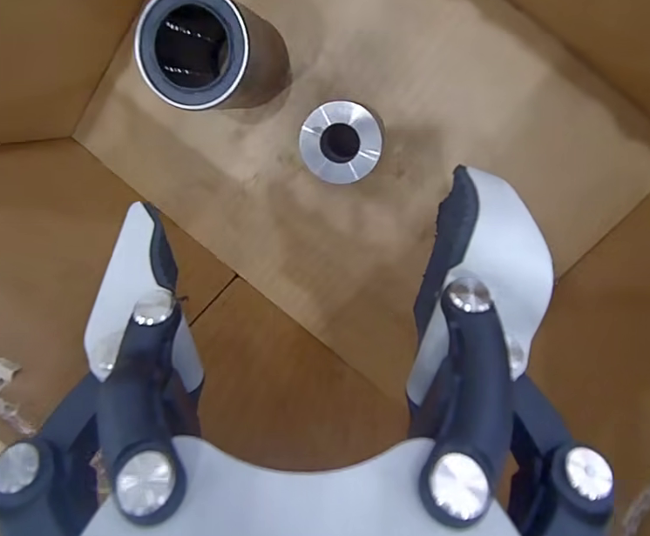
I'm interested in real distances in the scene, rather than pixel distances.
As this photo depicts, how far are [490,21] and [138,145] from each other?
215mm

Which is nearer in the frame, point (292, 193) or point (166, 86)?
point (166, 86)

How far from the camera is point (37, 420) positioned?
0.14m

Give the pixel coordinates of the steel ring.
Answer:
(341, 143)

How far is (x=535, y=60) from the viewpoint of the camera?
0.19 metres

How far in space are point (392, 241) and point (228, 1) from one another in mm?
152

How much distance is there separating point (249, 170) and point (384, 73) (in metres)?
0.10

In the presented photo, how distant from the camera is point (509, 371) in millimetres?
78

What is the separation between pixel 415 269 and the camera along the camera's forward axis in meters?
0.25

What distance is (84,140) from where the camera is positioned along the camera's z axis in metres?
0.25

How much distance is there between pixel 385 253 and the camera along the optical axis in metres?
0.25

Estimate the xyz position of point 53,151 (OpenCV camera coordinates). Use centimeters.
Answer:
(-16.3, -6.8, 23.3)

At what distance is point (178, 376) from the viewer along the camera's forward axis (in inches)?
3.34

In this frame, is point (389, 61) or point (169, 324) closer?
point (169, 324)

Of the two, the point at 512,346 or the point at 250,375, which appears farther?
the point at 250,375

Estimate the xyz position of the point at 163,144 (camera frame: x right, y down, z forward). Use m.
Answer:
(-0.102, -0.076, 0.246)

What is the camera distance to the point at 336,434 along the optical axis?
0.22m

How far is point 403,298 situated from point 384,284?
0.01 meters
